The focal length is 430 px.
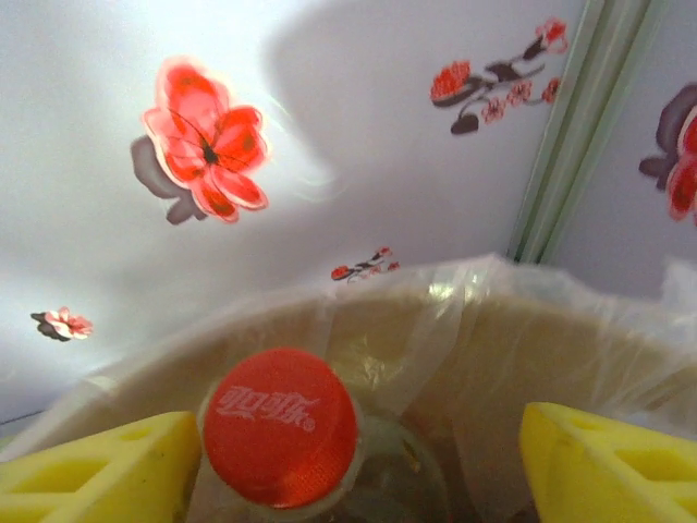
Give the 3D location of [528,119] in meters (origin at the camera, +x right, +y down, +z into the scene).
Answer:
(0.143, -0.116, 0.341)

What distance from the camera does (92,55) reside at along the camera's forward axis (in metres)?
0.22

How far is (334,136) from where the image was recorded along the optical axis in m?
0.30

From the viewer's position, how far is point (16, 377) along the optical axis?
37.5 centimetres

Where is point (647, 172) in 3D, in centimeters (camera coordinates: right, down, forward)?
(21.9, -6.6, 31.0)

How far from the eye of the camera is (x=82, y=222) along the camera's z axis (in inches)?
11.28

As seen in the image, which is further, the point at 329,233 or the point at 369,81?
the point at 329,233

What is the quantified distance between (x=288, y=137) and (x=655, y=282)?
305mm

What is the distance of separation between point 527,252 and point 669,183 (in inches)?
6.34

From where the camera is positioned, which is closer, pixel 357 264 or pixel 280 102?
pixel 280 102

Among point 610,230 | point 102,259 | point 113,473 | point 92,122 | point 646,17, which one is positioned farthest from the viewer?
point 610,230

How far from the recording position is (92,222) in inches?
11.37

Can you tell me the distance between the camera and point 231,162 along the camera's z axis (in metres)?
0.29

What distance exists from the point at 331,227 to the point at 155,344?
8.06 inches

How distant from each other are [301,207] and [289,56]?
0.12 meters

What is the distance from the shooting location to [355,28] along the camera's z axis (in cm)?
25.0

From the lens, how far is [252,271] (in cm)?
37.1
